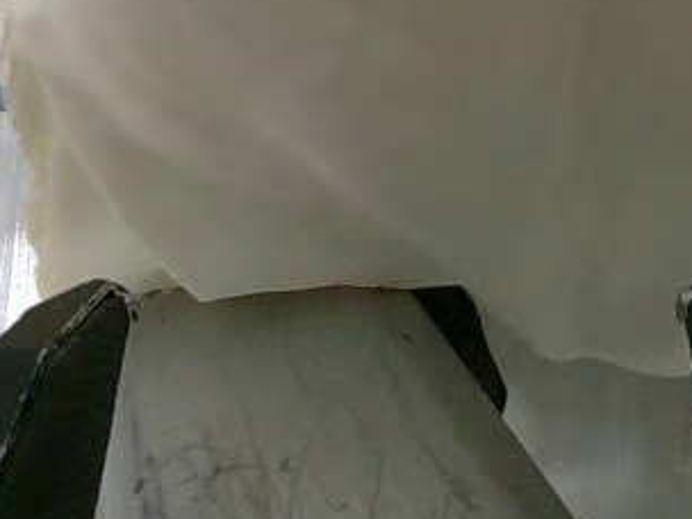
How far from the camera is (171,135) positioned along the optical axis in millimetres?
118

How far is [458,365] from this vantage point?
5.63 inches

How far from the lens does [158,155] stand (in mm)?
121

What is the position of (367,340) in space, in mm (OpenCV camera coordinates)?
(3, 12, 140)

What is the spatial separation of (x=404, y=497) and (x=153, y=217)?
0.051 meters

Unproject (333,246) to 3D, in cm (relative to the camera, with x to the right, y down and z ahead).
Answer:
(-0.2, -0.2, 13.8)

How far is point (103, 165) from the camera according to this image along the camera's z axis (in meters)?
0.122

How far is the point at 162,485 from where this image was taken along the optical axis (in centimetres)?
13.2

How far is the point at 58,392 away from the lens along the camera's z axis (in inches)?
3.36

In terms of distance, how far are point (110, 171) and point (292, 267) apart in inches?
1.22

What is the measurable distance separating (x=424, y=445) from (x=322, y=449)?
14 mm

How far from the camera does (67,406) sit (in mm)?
88

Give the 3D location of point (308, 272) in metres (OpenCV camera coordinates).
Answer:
(-0.006, 0.002, 0.139)

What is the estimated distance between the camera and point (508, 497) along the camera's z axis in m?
0.129

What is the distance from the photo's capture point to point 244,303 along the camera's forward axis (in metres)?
0.142

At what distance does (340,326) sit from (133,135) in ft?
0.144

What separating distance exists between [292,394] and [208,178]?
34mm
